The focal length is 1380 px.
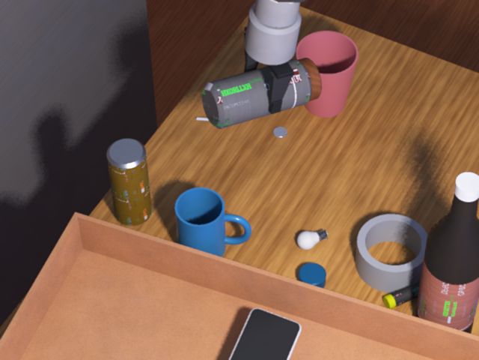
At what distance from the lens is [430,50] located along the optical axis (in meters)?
3.38

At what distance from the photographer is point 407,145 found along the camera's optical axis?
202.7 centimetres

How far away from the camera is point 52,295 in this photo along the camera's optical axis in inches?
72.75

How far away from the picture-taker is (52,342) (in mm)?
1815

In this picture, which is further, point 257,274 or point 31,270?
point 31,270

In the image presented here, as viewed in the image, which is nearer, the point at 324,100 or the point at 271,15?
the point at 271,15

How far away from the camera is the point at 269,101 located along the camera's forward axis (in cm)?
179.0

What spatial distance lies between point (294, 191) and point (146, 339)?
32.1 centimetres

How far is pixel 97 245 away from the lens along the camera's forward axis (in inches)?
74.40

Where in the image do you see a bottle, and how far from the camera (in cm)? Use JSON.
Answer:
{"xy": [453, 262], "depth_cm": 165.6}

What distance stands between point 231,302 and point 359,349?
183 millimetres

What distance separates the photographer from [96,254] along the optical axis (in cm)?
190.4

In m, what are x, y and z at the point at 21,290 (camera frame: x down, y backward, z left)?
(0.194, -2.422, 0.383)

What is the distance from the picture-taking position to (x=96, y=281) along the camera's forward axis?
187.6 centimetres

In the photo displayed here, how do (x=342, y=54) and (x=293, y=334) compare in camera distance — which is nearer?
(x=293, y=334)

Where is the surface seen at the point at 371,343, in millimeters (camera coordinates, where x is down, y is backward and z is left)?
(213, -1807, -173)

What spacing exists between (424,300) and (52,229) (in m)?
0.90

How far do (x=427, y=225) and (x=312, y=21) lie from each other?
0.43 metres

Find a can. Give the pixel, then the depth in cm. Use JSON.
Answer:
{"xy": [129, 181], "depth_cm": 185.8}
